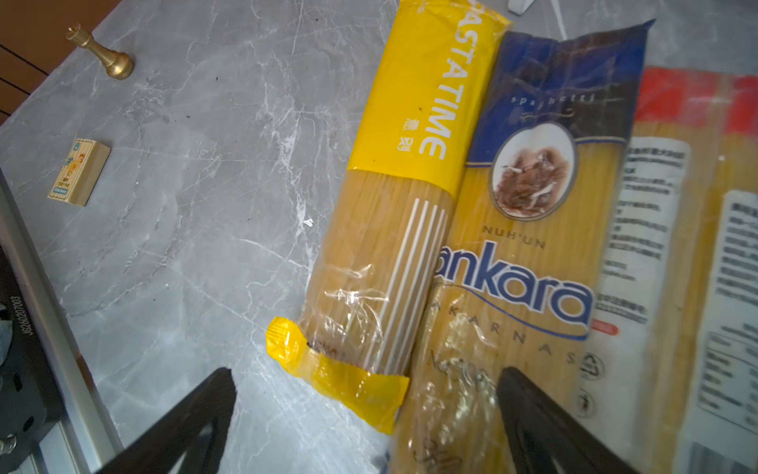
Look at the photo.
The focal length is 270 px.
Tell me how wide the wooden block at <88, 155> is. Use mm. Approximately 31 mm.
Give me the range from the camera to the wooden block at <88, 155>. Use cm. Approximately 25.3 cm.
